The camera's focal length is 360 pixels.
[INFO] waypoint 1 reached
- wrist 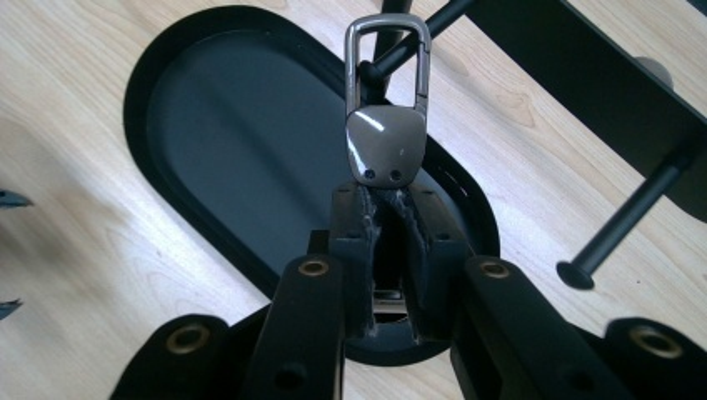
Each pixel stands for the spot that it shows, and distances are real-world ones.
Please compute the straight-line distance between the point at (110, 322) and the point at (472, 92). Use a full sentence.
The point at (110, 322) and the point at (472, 92) sit about 326mm from each other.

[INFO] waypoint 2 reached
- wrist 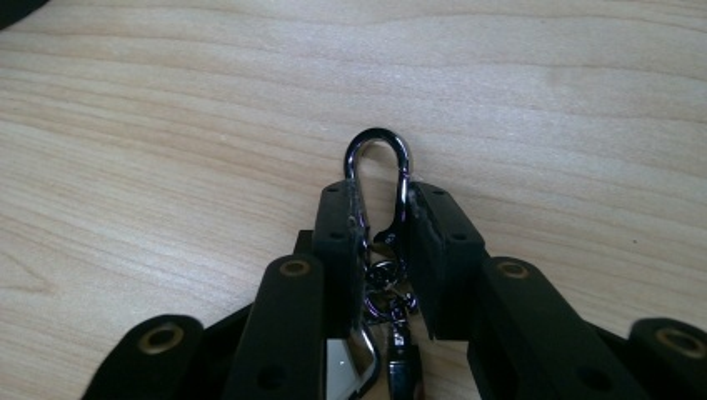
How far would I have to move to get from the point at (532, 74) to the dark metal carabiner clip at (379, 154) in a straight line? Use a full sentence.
The actual distance between the point at (532, 74) and the dark metal carabiner clip at (379, 154) is close to 53mm.

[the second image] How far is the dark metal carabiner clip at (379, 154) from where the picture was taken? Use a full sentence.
The distance between the lens and the dark metal carabiner clip at (379, 154) is 113mm.

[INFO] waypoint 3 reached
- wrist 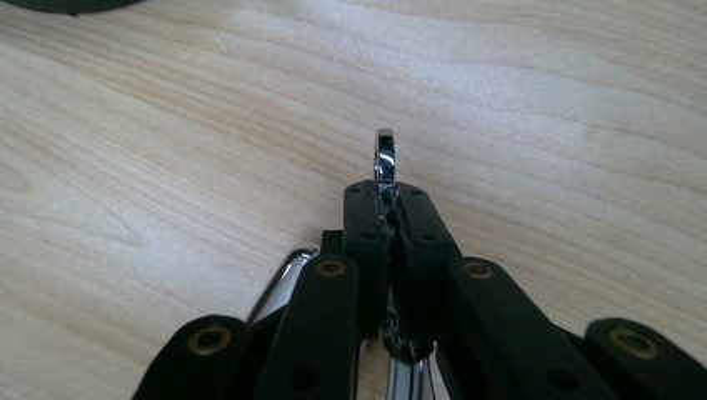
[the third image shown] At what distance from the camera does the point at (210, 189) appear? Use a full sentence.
Along the camera's viewing axis, the point at (210, 189) is 138mm out.

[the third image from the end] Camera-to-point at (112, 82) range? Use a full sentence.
The distance from the camera to the point at (112, 82) comes out to 282mm.

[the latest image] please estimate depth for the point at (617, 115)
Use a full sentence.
Measured from the camera, the point at (617, 115) is 135mm away.

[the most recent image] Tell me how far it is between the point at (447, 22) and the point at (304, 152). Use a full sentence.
The actual distance between the point at (447, 22) and the point at (304, 152) is close to 73mm.

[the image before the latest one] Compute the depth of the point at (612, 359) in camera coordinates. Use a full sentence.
The z-distance from the camera to the point at (612, 359) is 50mm.

